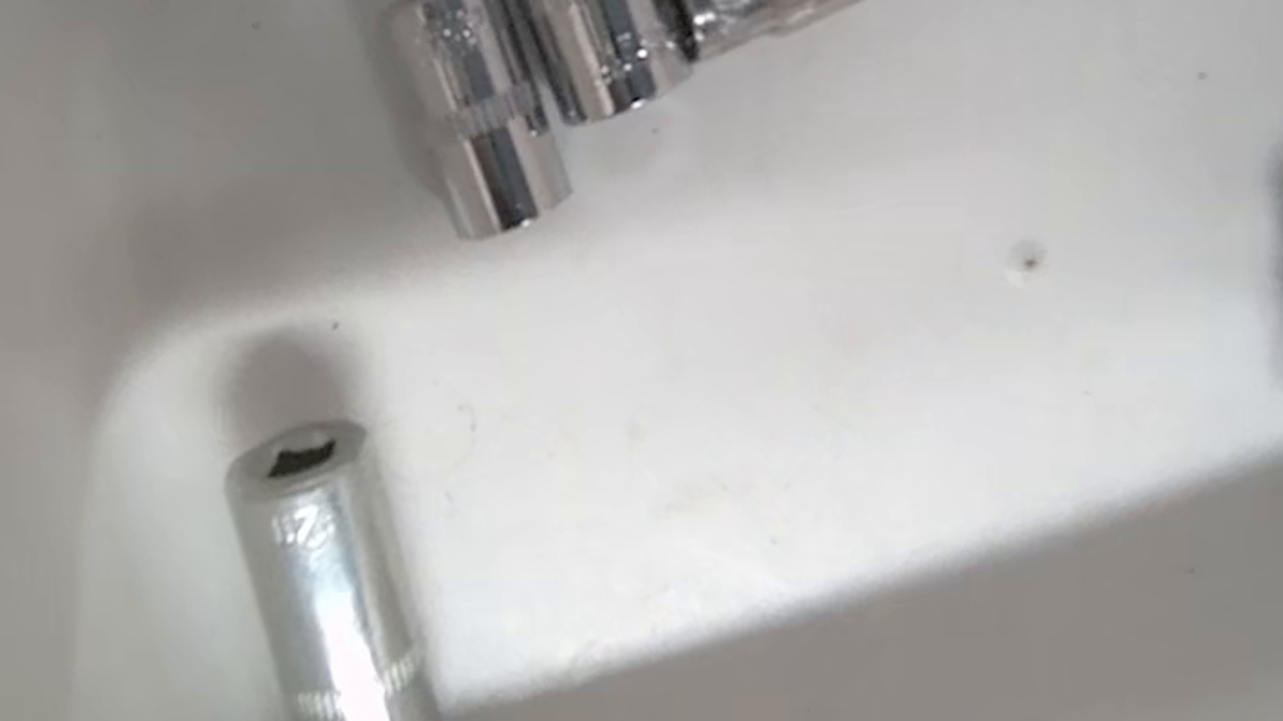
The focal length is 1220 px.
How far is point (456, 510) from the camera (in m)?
0.148
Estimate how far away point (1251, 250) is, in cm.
16.3
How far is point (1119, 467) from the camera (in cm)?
16.5
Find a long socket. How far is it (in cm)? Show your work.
Pixel: (346, 653)
Edge pixels: (279, 678), (418, 640)
Size in pixels = √((418 − 279)² + (678 − 640)²) = 144 px
Real size ≈ 1.6 cm
Distance = focal length × real size / size in pixels = 1220 × 1.6 / 144 = 13.6 cm
